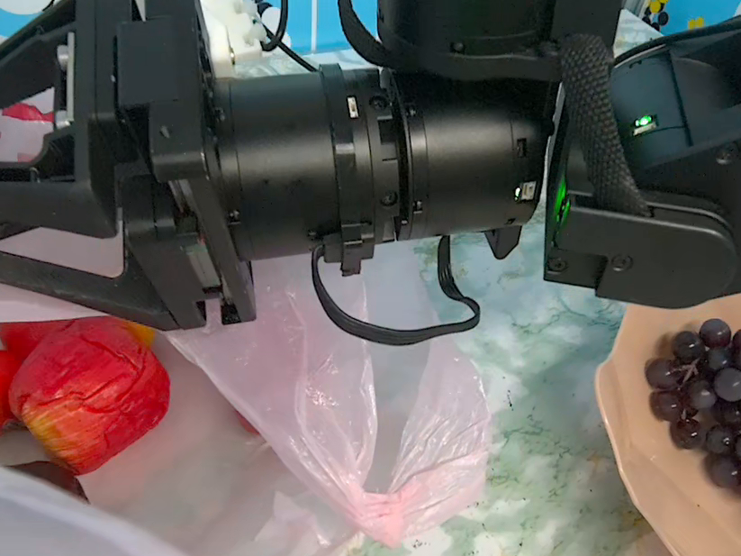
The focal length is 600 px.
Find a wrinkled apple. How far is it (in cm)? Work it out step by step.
Pixel: (89, 393)
Edges: (43, 337), (134, 441)
Size in pixels = sqrt((134 - 43)^2 + (441 - 337)^2) = 138 px
True size ≈ 6.6 cm
Distance = focal length * true size / size in pixels = 600 * 6.6 / 138 = 28.7 cm
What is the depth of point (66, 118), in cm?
15.9
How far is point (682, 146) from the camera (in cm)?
17.1
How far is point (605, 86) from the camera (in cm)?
16.7
